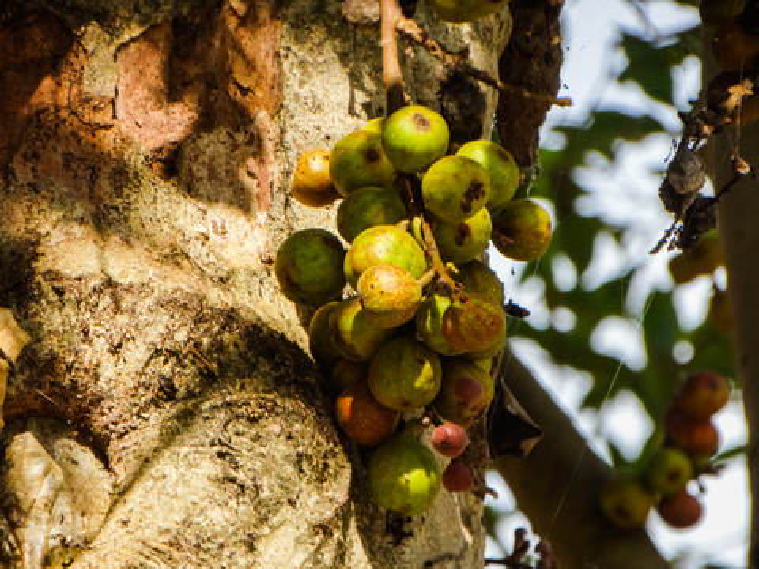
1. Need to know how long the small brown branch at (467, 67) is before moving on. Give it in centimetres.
8.5 cm.
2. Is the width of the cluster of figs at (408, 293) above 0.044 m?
Yes.
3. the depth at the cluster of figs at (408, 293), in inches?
23.4 in.
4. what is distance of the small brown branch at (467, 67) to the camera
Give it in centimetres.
64.9 cm.
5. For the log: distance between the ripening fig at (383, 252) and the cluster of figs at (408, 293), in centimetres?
2.4 cm.
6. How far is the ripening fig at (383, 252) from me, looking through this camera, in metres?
0.607 m.
